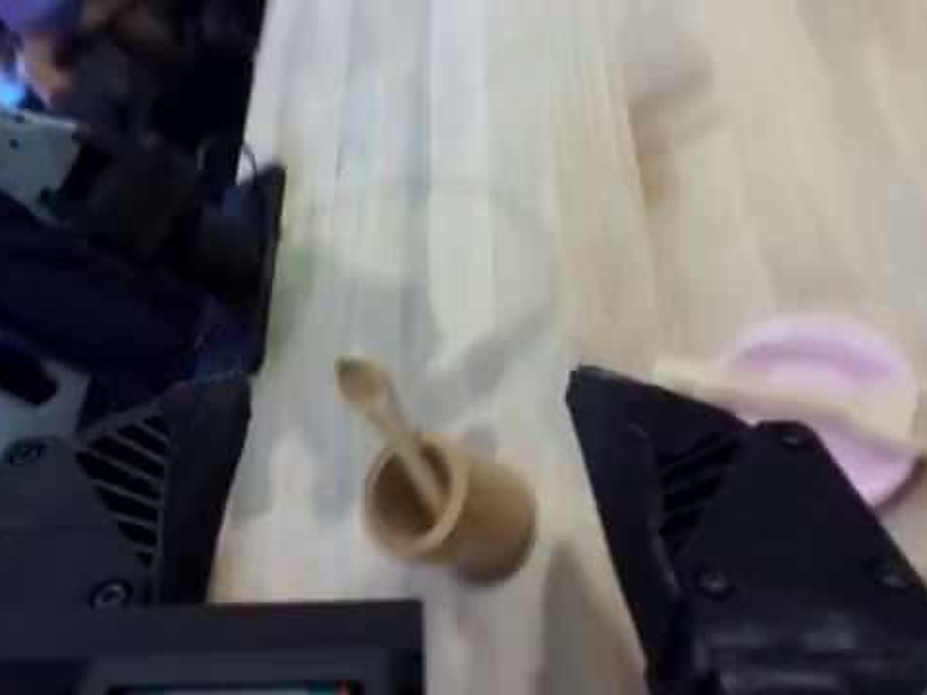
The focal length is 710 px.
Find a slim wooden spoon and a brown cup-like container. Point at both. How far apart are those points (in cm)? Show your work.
Slim wooden spoon: pixel (364, 383), depth: about 30.8 cm
Brown cup-like container: pixel (476, 539), depth: about 30.6 cm
Offset across the image: about 8.3 cm
Depth offset = 30.8 - 30.6 = 0.2 cm
Straight-line distance = sqrt(offset across the image^2 + depth offset^2) = sqrt(8.3^2 + 0.2^2) = 8.3 cm
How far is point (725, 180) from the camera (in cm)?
33.7
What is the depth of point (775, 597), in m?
0.111
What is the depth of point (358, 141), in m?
0.545
